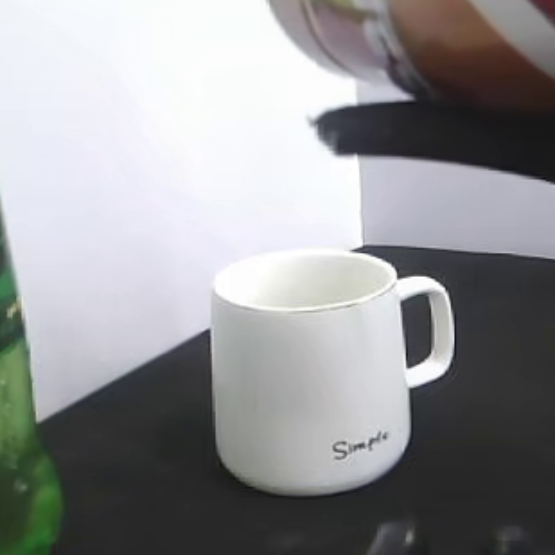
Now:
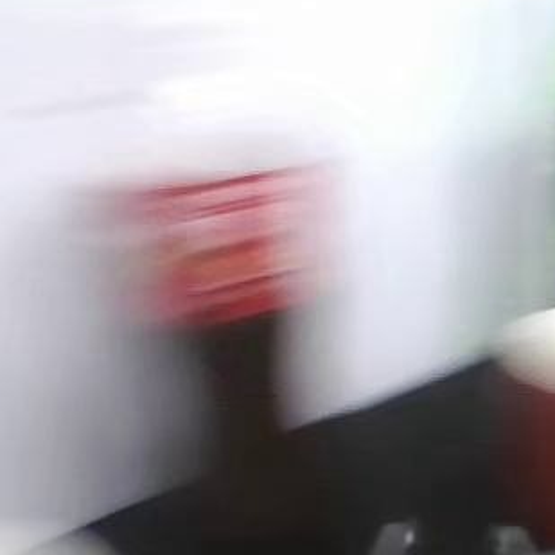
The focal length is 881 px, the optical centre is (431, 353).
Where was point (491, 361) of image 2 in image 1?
out of view
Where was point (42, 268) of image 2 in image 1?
out of view
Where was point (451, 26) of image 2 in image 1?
out of view
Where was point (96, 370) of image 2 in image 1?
out of view
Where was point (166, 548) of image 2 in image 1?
out of view
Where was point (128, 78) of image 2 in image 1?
out of view
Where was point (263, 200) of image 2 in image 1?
out of view
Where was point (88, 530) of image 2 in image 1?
out of view
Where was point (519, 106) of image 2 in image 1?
out of view
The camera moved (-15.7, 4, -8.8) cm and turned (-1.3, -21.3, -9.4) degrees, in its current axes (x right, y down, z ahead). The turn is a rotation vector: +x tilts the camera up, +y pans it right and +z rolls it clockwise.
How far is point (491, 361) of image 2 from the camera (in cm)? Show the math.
Match in image 1: out of view, so can't triangulate
Estimated depth ~ 50.6 cm
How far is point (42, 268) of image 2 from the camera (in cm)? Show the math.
Match in image 1: out of view, so can't triangulate
Estimated depth ~ 32.8 cm
